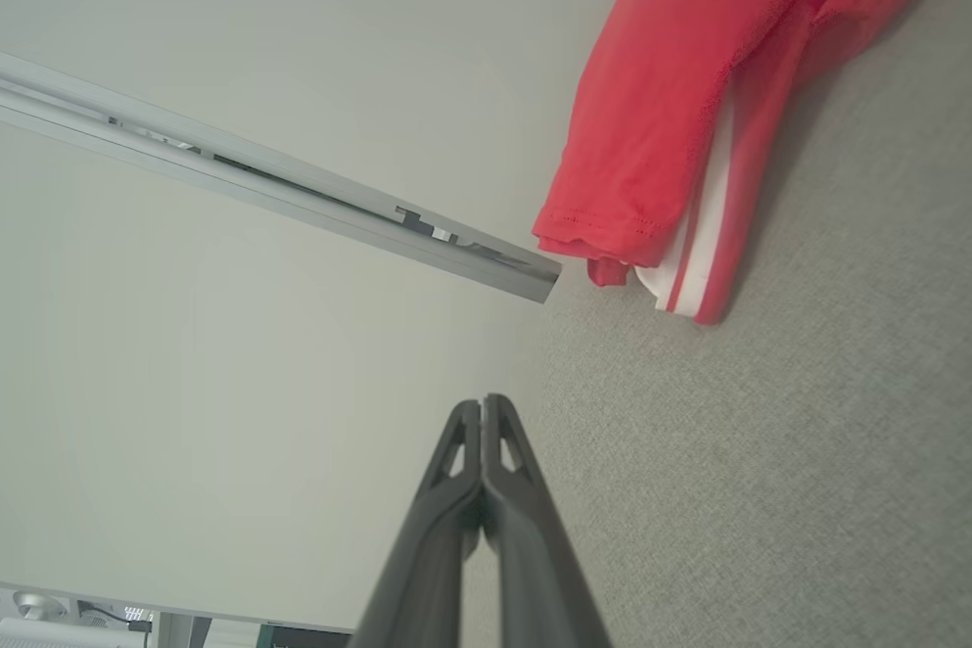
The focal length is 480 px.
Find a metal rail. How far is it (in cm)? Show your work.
Pixel: (196, 162)
Edges: (191, 183), (209, 126)
Apparent size = sqrt((209 - 191)^2 + (183 - 126)^2) = 60 px
True size ≈ 7.4 cm
Distance from the camera = focal length * true size / apparent size = 480 * 7.4 / 60 = 59.2 cm
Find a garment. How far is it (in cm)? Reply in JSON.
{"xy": [683, 125], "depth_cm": 20.5}
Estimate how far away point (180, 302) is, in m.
0.67
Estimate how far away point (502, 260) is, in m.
0.69
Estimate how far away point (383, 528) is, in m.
0.88
